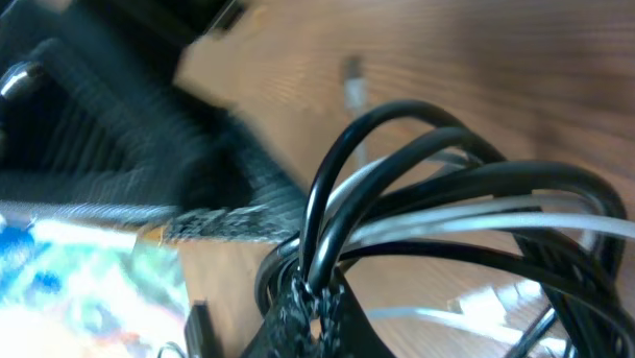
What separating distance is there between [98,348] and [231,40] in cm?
89.6

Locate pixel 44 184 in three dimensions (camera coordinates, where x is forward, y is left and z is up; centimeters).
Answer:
(8.9, 7.4, -0.1)

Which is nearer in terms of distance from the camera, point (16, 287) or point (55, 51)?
point (55, 51)

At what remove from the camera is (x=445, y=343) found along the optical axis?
221 mm

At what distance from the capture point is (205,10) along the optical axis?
0.136 meters

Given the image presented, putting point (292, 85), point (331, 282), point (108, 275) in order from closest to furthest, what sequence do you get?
1. point (331, 282)
2. point (292, 85)
3. point (108, 275)

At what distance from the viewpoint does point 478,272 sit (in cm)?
21.8

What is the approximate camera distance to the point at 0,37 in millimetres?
84

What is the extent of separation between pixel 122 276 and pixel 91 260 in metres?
0.090

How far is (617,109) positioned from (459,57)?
0.409ft

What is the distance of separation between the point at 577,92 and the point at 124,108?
0.770 feet

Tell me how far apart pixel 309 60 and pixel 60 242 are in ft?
2.461

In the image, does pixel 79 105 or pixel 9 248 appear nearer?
pixel 79 105

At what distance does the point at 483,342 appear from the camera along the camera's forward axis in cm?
20.2

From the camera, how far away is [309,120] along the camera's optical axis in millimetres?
473

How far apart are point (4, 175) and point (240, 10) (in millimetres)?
105

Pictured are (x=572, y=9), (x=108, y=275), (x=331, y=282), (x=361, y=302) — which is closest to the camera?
(x=331, y=282)

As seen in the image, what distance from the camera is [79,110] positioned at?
88 millimetres

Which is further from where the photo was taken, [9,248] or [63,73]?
[9,248]

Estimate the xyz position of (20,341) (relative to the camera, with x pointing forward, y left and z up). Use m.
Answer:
(0.776, 0.707, -0.387)

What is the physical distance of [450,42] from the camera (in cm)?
29.5

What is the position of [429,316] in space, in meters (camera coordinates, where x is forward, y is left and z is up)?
(0.237, -0.078, -0.096)

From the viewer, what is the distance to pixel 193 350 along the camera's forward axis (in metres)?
0.514
